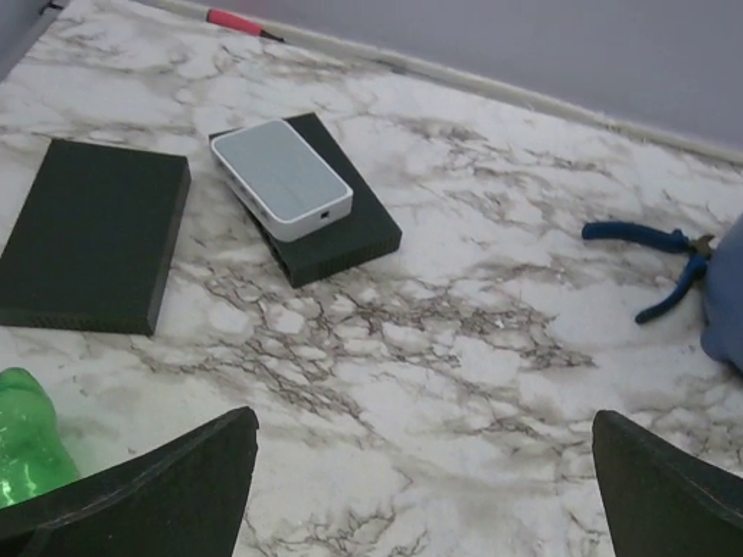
### Placing a thin print of this photo face up on a lightbox and looking down, which side would the green bottle @ (28, 459) appear on: right or left?
(A) right (B) left
B

### A puck slides from the black box @ (85, 262) horizontally toward the left border of the image. Will it go over the image's central vertical line?
(A) no (B) yes
A

### If the picture stays fixed, which way must the frame move to put the green bottle @ (28, 459) in the centre, left or right?
(A) left (B) right
A

